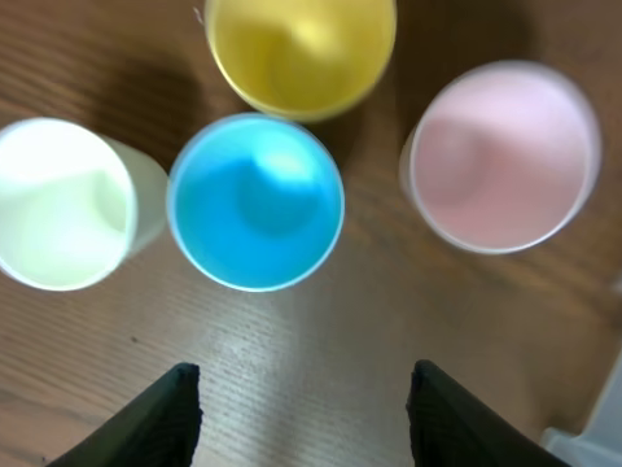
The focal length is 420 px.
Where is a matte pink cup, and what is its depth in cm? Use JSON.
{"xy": [500, 156], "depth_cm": 23.8}
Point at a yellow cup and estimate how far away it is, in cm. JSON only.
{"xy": [301, 51], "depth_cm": 25.2}
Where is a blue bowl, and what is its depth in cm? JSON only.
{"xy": [255, 192], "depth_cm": 26.4}
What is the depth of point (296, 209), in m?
0.26
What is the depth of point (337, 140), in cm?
25.9
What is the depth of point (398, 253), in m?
0.27
